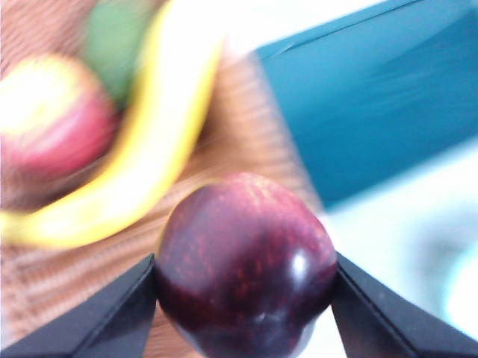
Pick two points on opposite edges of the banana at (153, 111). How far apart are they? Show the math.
Physical size ≈ 18.9 cm
Opposite edges: (47, 247), (221, 26)
Apparent size = sqrt((221 - 47)^2 + (247 - 26)^2) = 281 px
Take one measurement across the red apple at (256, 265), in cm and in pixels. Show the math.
Physical size ≈ 5.5 cm
Opposite edges: (156, 265), (336, 265)
Apparent size = 336 - 156 = 180 px
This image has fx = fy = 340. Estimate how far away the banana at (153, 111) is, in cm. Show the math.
Distance = focal length * physical size / apparent size = 340 * 18.9 / 281 = 22.9 cm
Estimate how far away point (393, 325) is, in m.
0.076
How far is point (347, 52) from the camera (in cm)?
31.5
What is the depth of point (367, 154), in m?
0.301
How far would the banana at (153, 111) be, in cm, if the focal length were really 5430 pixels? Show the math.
Distance = focal length * physical size / apparent size = 5430 * 18.9 / 281 = 365.2 cm
